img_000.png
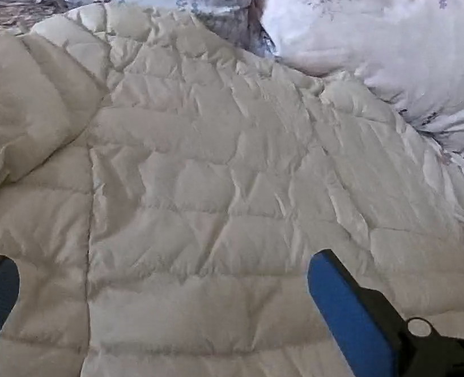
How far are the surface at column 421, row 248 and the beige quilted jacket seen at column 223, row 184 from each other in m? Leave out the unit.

0.196

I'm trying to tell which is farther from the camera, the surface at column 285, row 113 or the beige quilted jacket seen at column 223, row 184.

surface at column 285, row 113

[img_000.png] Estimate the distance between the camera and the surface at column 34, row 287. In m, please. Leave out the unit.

0.136

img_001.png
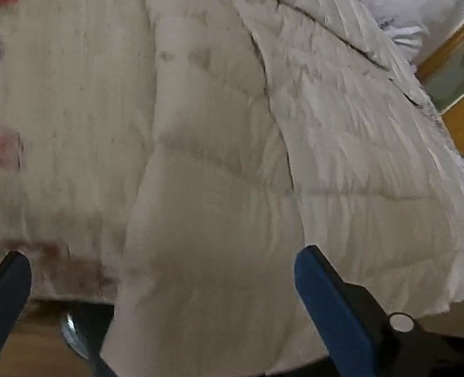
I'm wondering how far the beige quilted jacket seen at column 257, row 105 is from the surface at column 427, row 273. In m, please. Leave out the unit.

0.188

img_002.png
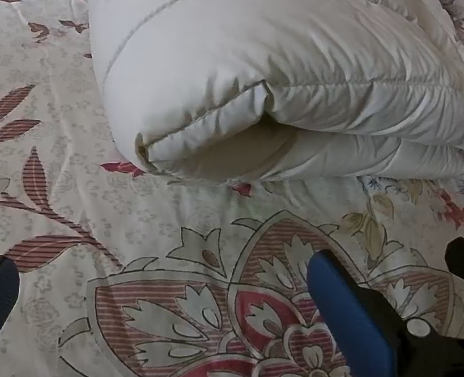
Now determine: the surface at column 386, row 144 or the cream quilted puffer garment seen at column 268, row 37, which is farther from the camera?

surface at column 386, row 144

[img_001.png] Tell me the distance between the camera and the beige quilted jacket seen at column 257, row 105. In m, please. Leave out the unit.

0.179

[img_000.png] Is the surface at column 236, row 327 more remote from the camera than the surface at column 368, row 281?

no

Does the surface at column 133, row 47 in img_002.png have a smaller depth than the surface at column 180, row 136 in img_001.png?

yes

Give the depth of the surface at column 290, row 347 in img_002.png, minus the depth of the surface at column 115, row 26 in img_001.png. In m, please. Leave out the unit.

-0.031

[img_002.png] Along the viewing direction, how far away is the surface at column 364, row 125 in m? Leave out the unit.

0.124

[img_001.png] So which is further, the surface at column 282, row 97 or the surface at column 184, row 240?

surface at column 282, row 97

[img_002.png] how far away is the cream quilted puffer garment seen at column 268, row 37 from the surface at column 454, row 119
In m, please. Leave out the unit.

0.100

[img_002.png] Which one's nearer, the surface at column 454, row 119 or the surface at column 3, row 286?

surface at column 3, row 286

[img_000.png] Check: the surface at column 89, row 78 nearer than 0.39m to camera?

yes

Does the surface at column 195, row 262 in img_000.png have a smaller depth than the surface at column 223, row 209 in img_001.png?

no

